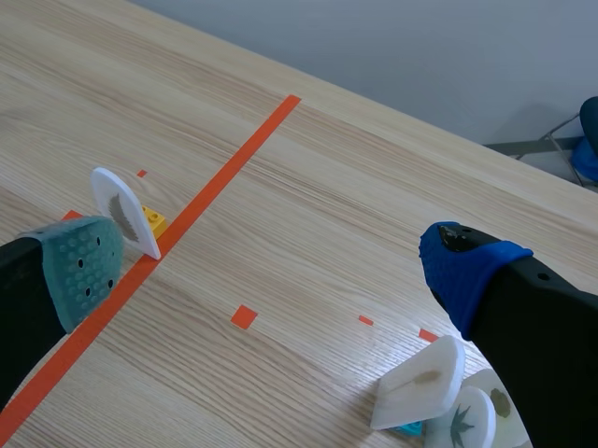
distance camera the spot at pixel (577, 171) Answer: It's about 1638 millimetres away.
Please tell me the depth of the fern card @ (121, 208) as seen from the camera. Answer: That's 333 millimetres.
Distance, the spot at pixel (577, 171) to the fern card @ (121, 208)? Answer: It's about 1934 millimetres.
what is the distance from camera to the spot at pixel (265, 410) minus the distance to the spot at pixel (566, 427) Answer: The spot at pixel (265, 410) is farther by 244 millimetres.
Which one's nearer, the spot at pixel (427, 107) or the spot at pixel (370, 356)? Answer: The nearer one is the spot at pixel (370, 356).
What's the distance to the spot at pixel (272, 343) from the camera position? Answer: 344 millimetres from the camera.
